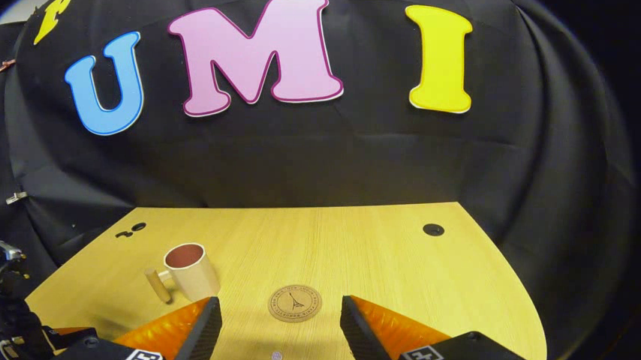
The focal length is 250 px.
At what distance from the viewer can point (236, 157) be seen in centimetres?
58.1

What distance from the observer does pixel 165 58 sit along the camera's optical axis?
1.370 feet

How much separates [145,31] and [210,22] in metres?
0.18

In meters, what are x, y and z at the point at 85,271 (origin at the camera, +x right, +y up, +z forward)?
(-0.563, -0.254, 0.337)

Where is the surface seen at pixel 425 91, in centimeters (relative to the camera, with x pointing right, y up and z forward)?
(25.1, 22.8, 48.6)

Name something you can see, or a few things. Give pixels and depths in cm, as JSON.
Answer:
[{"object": "tan coaster", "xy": [295, 303], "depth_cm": 34.4}]

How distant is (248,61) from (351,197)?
459 millimetres

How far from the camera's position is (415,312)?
31.1 centimetres

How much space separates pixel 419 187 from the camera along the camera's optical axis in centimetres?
62.1

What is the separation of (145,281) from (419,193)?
71.1cm

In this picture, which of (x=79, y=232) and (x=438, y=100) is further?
(x=79, y=232)

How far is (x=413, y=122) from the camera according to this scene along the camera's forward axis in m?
0.53

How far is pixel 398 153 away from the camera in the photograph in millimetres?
570

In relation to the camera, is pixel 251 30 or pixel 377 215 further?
pixel 377 215

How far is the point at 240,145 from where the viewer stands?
0.56m

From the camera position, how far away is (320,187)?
24.81 inches

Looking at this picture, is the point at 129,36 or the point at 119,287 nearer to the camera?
the point at 119,287

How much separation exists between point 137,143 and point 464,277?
0.88 m
